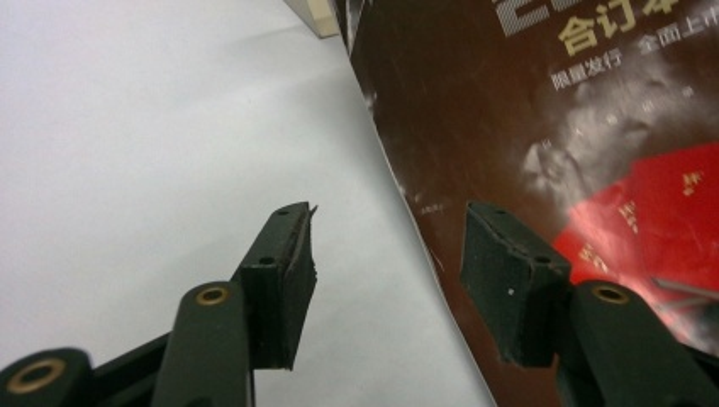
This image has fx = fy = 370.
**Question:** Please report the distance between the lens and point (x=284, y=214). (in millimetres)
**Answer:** 97mm or so.

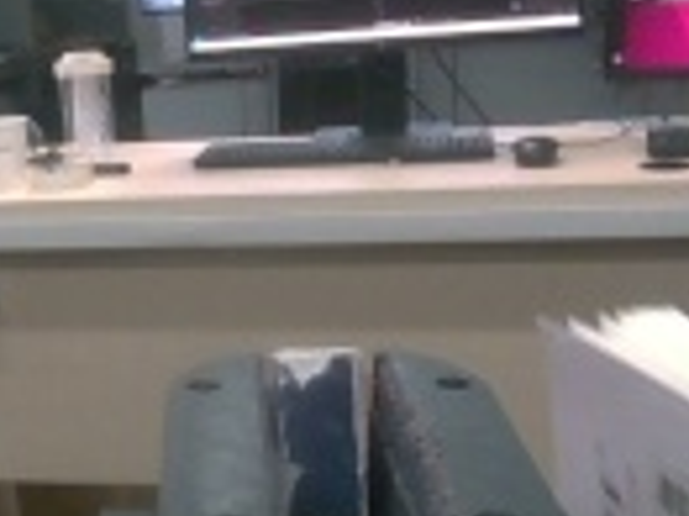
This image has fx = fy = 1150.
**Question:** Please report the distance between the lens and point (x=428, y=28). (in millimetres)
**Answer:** 1808mm or so.

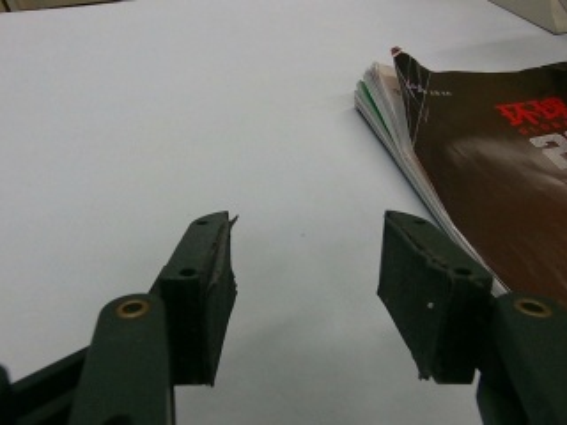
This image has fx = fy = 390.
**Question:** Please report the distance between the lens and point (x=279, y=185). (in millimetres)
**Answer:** 174mm or so.

